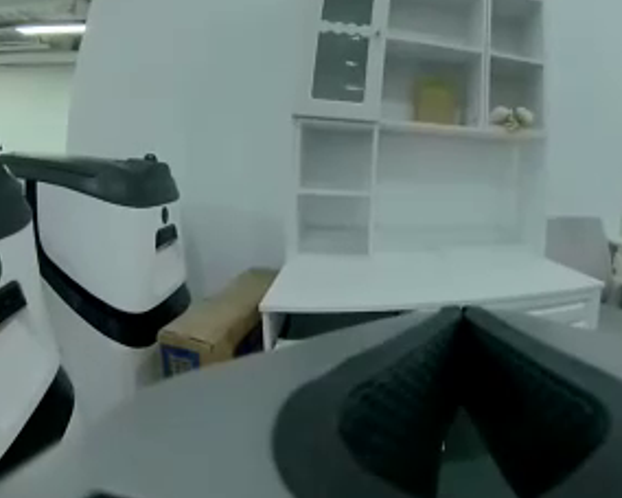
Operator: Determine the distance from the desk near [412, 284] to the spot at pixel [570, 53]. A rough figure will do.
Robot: Around 1.40 m
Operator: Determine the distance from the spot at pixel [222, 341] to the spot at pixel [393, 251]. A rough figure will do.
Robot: Around 0.74 m
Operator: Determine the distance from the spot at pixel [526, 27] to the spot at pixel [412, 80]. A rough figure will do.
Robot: Around 0.60 m
